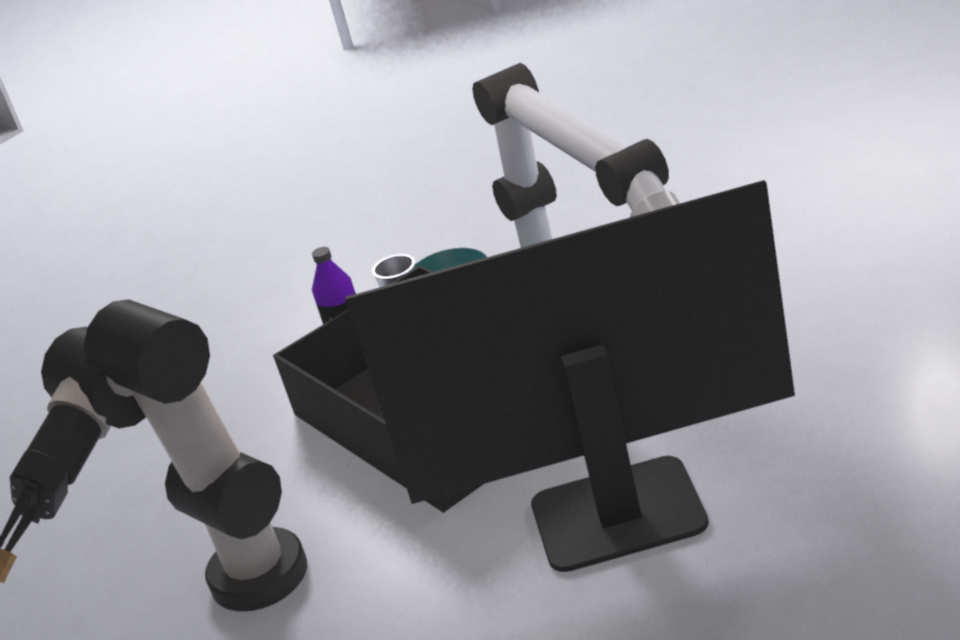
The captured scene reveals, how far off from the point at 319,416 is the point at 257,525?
0.358 meters

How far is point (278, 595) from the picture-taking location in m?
2.002

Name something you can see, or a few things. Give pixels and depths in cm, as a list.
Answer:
- monitor (584, 365): 183.4 cm

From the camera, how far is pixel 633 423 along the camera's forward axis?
6.316 ft

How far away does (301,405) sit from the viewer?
7.642 feet

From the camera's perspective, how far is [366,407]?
2.346 m

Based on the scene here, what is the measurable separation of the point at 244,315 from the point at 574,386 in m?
1.003

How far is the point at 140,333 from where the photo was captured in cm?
177.0

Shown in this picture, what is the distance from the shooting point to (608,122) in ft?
9.872

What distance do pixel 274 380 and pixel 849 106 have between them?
4.030 ft

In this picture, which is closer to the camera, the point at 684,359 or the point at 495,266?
the point at 495,266

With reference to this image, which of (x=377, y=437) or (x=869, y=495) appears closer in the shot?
(x=869, y=495)

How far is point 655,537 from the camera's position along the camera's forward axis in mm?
1936

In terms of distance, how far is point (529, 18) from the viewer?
3.576 metres

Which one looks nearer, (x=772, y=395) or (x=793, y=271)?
(x=772, y=395)

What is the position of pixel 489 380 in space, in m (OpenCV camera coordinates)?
(0.012, 0.076, 1.854)

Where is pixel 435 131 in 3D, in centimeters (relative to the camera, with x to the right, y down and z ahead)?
(-9.5, -40.4, 315.8)

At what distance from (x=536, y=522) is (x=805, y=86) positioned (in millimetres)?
1323
